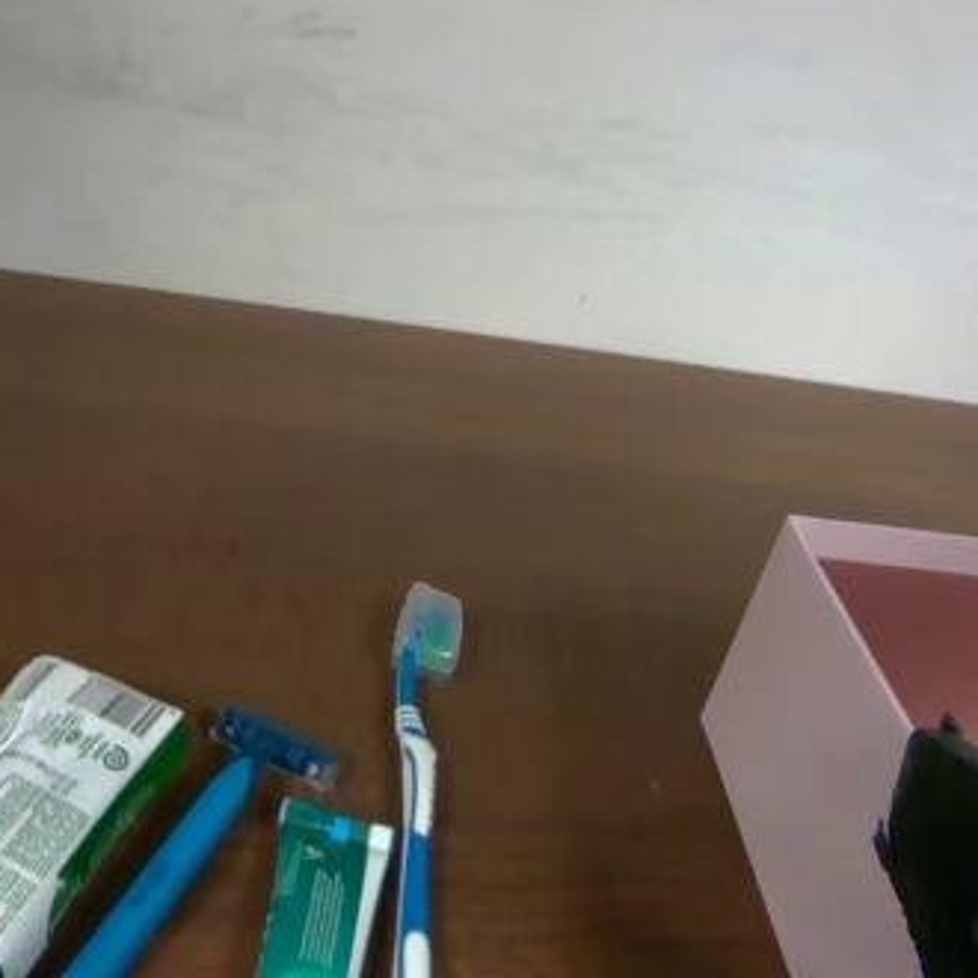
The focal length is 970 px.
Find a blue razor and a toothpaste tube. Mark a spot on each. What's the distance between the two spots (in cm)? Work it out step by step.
Blue razor: at (271, 745), depth ≈ 30.0 cm
Toothpaste tube: at (336, 849), depth ≈ 27.2 cm
Difference across the image ≈ 3.1 cm
Depth difference = 30.0 − 27.2 = 2.8 cm
Distance = √(difference across the image² + depth difference²) = √(3.1² + 2.8²) = 4.2 cm
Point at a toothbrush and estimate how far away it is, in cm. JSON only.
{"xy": [428, 617], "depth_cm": 36.0}
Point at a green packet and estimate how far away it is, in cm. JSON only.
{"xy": [81, 742], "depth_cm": 26.2}
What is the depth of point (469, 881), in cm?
28.2
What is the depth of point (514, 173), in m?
0.58
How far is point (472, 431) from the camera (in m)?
0.52
